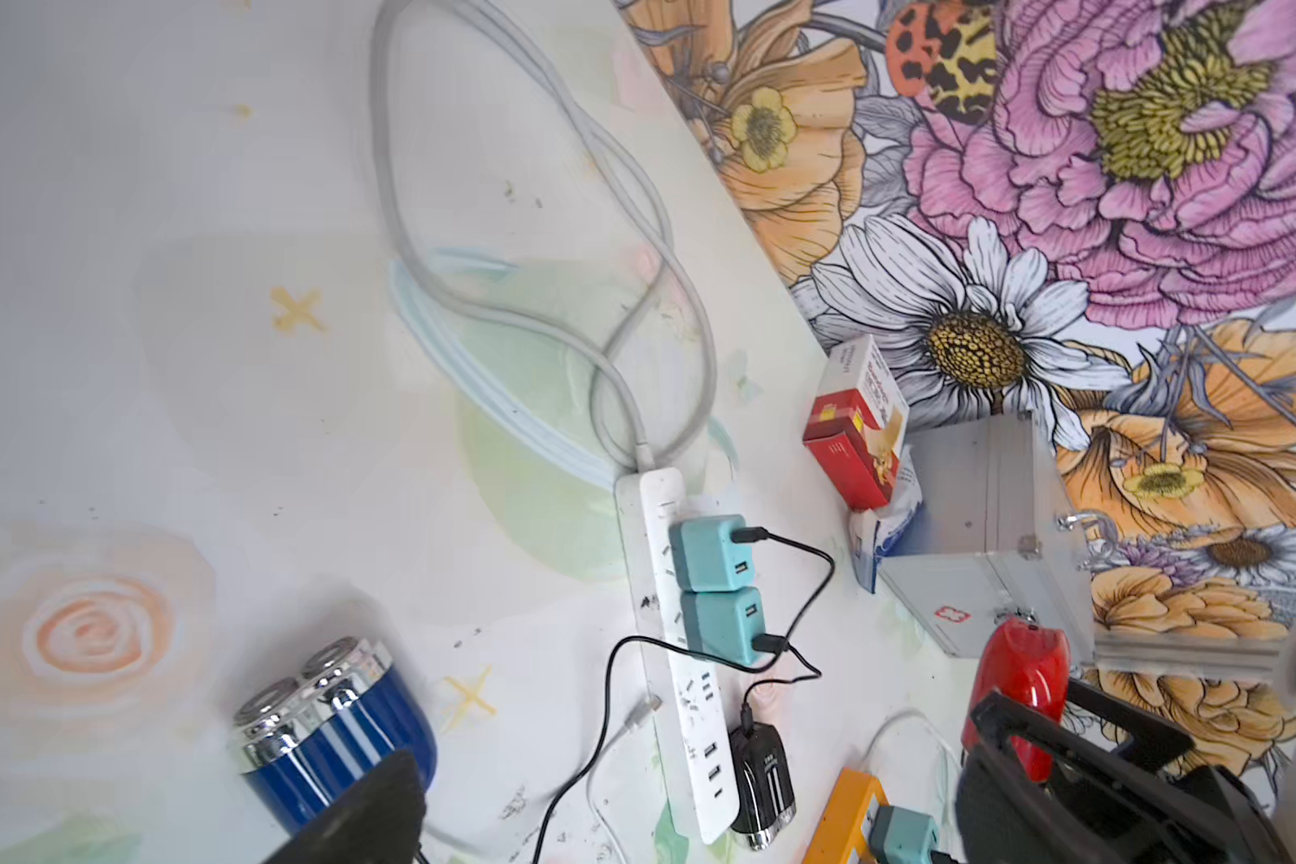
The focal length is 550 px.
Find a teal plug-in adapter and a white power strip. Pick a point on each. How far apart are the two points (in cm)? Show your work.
Teal plug-in adapter: at (715, 566), depth ≈ 32.6 cm
White power strip: at (650, 496), depth ≈ 34.5 cm
Difference across the image ≈ 5.6 cm
Depth difference = 34.5 - 32.6 = 1.9 cm
Total distance = √(difference across the image² + depth difference²) = √(5.6² + 1.9²) = 5.9 cm
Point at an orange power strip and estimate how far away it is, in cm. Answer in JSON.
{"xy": [845, 824], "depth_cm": 46.5}
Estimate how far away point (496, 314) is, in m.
0.305
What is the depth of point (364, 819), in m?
0.079
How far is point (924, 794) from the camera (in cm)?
62.7
